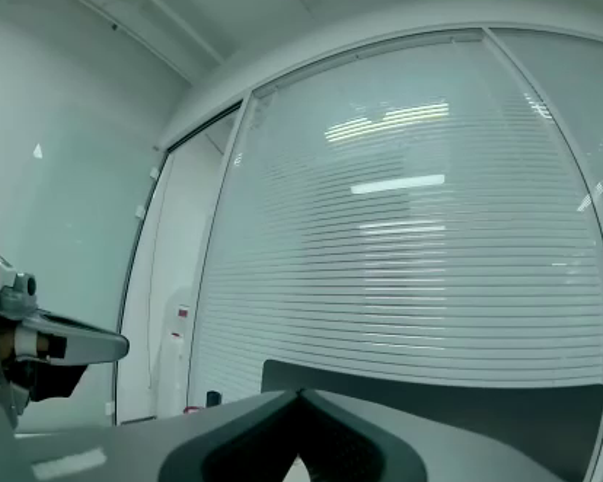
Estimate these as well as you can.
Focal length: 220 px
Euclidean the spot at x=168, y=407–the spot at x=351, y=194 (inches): 81.2
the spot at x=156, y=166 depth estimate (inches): 61.5
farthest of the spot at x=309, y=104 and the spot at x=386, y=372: spot at x=309, y=104
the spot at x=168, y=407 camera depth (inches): 52.5
